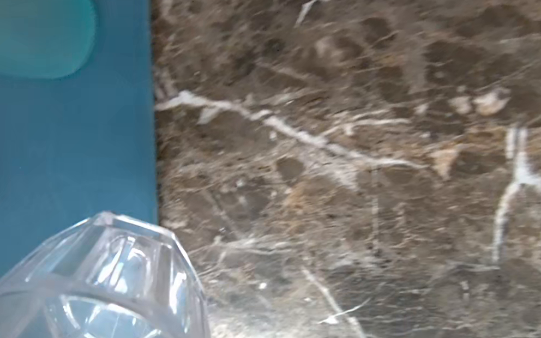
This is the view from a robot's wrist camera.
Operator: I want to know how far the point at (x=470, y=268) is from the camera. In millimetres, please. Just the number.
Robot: 225
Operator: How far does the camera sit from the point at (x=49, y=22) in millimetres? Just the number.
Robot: 169
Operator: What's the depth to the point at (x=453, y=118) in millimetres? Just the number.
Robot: 221
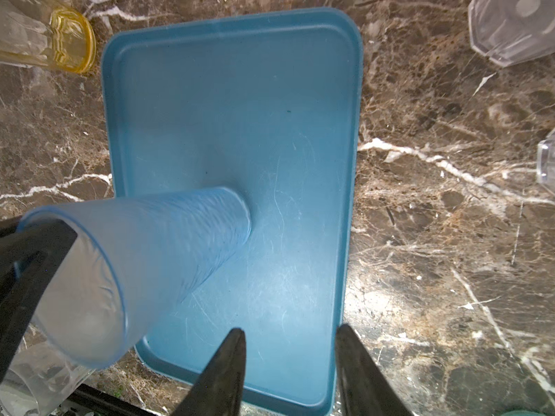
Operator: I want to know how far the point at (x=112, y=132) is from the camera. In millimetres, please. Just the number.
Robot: 273
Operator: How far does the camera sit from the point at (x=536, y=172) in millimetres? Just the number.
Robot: 163
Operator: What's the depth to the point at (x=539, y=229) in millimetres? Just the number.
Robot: 169
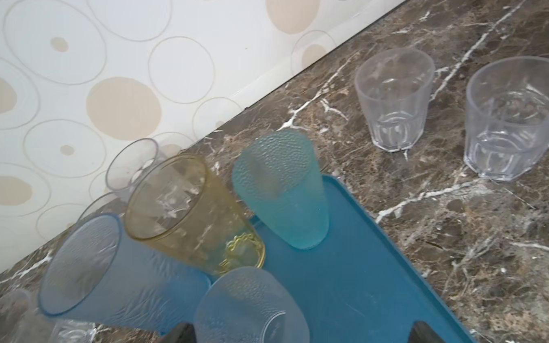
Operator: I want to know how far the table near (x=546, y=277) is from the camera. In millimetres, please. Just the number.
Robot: 212
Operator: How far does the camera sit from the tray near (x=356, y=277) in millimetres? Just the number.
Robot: 273
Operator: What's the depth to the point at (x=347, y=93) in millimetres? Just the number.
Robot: 439
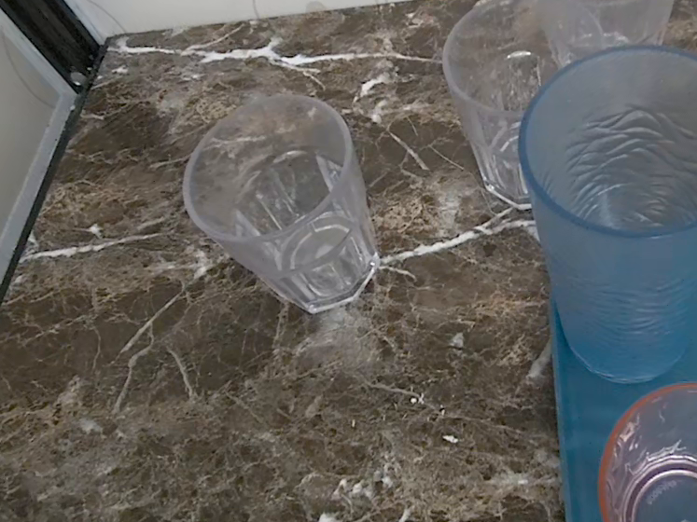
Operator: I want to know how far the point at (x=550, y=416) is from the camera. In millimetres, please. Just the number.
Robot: 306
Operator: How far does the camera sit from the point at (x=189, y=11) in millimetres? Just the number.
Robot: 565
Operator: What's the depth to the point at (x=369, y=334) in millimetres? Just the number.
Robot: 360
